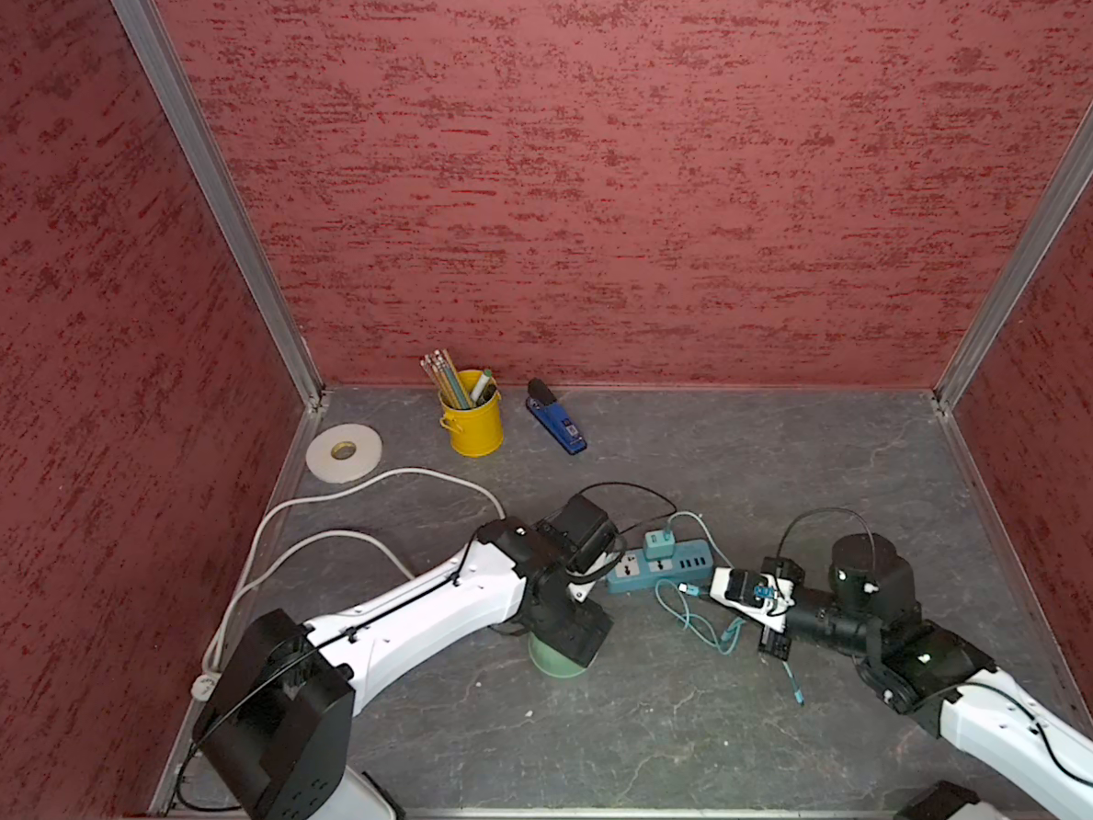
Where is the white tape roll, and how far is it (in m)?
(337, 452), 1.131 m
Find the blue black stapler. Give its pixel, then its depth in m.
(540, 400), 1.176 m
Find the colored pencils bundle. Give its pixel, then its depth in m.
(438, 363), 1.023 m
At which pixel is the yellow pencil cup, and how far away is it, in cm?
(475, 429), 107.7 cm
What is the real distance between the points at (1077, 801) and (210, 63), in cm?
116.3
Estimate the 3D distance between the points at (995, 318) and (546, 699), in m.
0.948
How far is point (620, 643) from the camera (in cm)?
92.9
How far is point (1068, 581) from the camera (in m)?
0.958
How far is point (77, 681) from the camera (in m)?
0.717
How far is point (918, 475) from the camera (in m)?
1.118
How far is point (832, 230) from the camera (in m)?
1.005
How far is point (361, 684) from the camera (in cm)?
45.7
